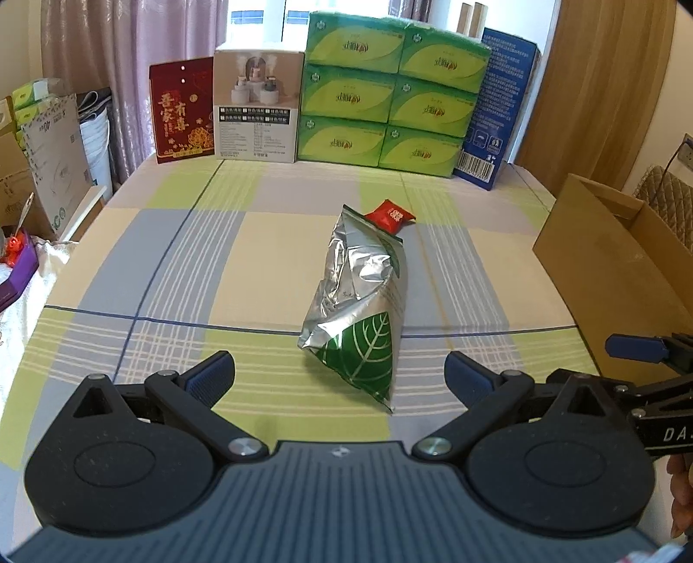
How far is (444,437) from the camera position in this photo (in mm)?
64

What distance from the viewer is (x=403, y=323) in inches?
11.26

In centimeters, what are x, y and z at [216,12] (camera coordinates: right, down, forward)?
(-49.9, -106.4, 91.0)

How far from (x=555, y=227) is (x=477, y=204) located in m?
0.15

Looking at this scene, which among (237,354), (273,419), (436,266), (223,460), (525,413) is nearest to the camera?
(223,460)

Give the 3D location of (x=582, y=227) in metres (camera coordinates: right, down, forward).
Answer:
(0.290, -0.057, 0.303)

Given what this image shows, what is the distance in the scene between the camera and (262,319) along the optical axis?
27.5cm

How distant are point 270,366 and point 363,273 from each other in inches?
4.25

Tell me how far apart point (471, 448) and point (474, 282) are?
0.31m

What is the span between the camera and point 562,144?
0.62 m

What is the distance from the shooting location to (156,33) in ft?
2.98

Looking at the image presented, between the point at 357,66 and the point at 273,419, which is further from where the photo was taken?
the point at 357,66

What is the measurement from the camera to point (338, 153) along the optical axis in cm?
49.1

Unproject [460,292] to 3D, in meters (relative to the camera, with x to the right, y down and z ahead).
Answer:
(0.129, 0.018, 0.330)

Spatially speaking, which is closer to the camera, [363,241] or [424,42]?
[363,241]

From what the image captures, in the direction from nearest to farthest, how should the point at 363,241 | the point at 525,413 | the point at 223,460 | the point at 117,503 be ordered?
the point at 117,503
the point at 223,460
the point at 525,413
the point at 363,241

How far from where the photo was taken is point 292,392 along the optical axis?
0.23 meters

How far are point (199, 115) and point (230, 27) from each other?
1015 millimetres

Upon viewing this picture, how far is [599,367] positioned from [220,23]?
1.52 m

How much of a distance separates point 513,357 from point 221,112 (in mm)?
498

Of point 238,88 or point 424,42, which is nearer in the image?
point 424,42

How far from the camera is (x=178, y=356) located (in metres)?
0.23

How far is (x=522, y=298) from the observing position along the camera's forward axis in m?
0.34
